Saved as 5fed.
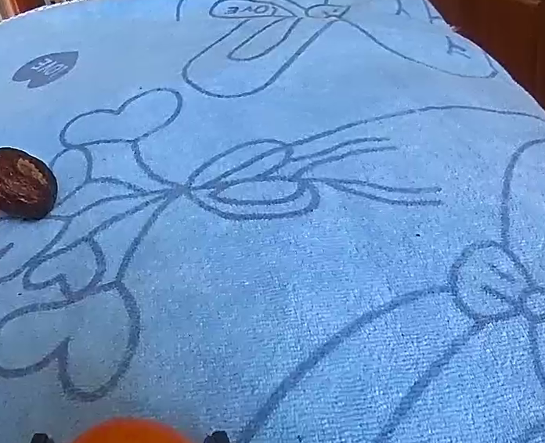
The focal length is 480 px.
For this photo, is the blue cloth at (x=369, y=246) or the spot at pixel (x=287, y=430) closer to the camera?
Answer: the spot at pixel (x=287, y=430)
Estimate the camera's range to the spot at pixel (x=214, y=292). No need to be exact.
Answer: 17 cm
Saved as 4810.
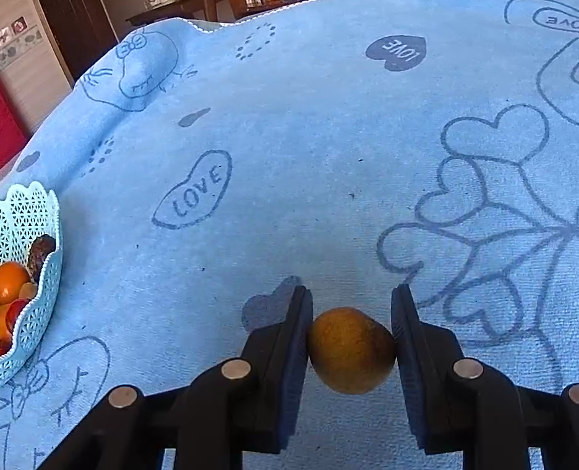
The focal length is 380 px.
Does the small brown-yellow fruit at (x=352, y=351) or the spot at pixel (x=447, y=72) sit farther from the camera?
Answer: the spot at pixel (x=447, y=72)
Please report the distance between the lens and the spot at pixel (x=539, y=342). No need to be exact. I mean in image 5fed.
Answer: 15 cm
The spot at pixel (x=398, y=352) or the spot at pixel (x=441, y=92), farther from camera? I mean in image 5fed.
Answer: the spot at pixel (x=441, y=92)
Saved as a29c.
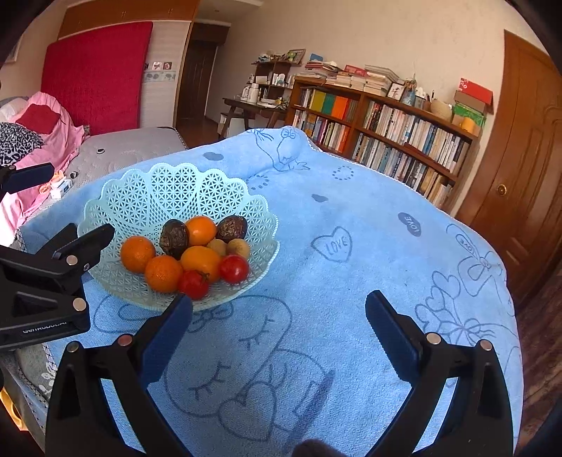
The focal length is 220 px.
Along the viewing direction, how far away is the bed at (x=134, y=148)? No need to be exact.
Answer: 135 cm
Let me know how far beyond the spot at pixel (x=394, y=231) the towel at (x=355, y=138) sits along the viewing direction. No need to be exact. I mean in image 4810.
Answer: 6 cm
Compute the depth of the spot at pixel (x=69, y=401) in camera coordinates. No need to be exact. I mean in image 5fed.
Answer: 13 cm
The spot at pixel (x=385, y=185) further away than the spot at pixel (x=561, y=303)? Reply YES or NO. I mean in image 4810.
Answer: YES
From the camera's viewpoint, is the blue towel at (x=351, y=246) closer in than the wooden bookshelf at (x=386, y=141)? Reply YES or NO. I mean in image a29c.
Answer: YES
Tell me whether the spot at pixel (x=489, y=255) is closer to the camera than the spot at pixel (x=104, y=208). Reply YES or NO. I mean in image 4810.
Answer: YES
